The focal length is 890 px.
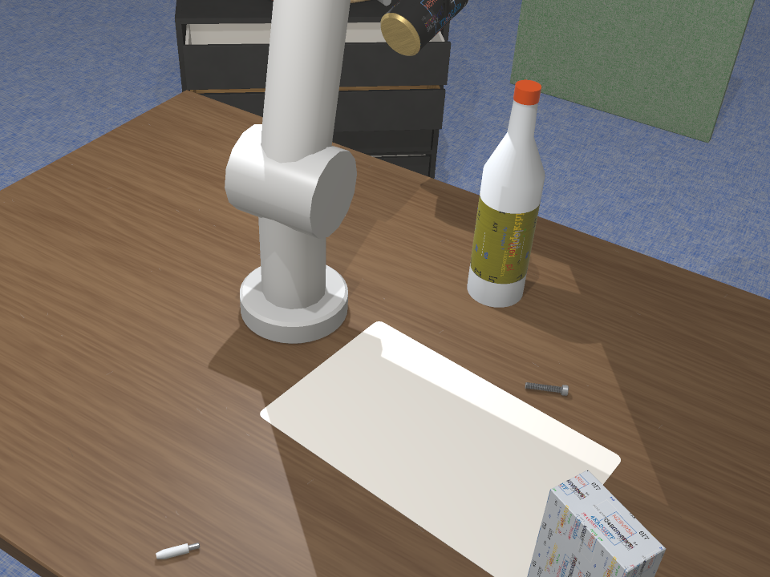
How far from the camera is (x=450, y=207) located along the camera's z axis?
53.36 inches

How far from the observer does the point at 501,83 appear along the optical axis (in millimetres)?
3785

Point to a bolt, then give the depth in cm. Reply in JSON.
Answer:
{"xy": [549, 388], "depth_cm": 105.0}

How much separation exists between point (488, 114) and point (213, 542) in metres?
2.908

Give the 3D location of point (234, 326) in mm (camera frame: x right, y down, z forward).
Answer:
(-190, 48, 1119)

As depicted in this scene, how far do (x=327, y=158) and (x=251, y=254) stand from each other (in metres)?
0.309

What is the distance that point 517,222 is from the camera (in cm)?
108.8

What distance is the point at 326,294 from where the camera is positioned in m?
1.122

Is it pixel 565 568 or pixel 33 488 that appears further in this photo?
pixel 33 488

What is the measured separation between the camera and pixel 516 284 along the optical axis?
1157mm

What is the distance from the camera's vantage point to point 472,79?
3.801 m

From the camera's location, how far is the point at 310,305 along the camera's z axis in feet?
3.619

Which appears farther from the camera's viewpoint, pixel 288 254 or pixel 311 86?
pixel 288 254

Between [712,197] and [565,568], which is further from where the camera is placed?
[712,197]

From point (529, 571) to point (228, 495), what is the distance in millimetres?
319

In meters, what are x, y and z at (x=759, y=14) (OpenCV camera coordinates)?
(1.929, -1.416, 4.565)

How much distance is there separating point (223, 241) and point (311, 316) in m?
0.242

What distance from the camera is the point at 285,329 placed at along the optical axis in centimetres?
108.0
